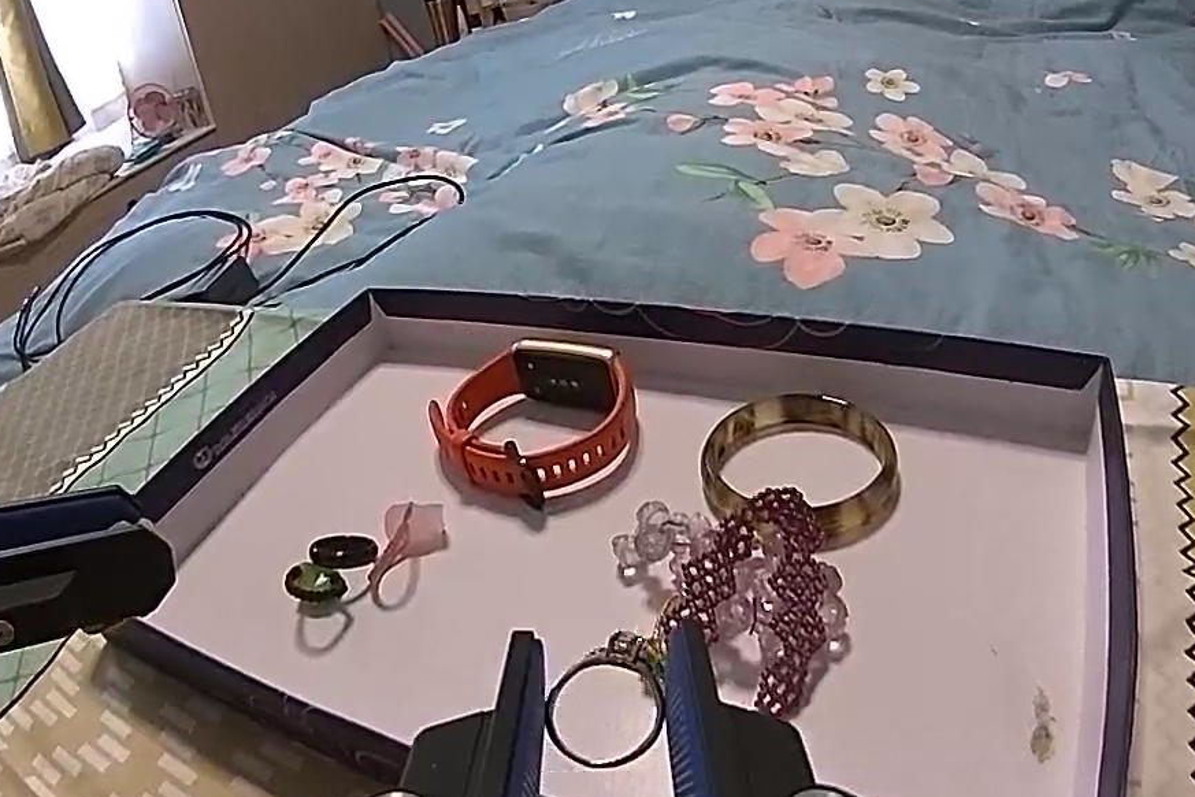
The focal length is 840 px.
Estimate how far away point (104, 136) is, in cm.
213.1
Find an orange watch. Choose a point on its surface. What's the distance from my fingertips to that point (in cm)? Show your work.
Where the fingertips would meet: pixel (605, 681), depth: about 12.9 cm
Orange watch: pixel (567, 375), depth: about 29.9 cm
Ahead = object depth - fingertip depth = 29.9 - 12.9 = 17.0 cm
Right of the fingertips: about -1.2 cm
Down from the fingertips: about -6.3 cm
Distance = sqrt(ahead^2 + right^2 + down^2) = sqrt(17.0^2 + (-1.2)^2 + (-6.3)^2) = 18.2 cm
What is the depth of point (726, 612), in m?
0.208
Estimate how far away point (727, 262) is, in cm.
50.2
